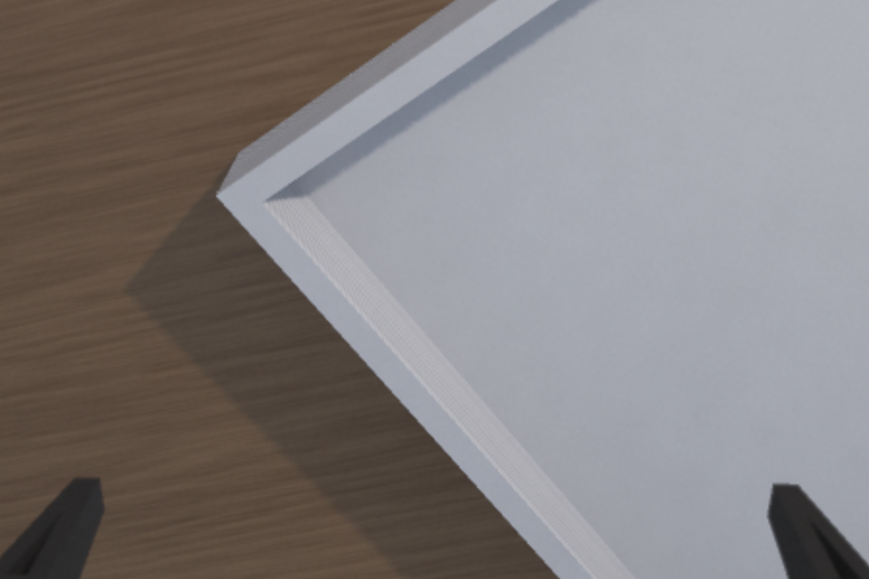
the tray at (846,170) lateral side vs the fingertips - Right
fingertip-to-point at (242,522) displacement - Left by 2.5 inches; down by 5.7 inches; forward by 6.0 inches
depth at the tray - 10.5 inches
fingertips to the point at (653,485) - 8.0 inches
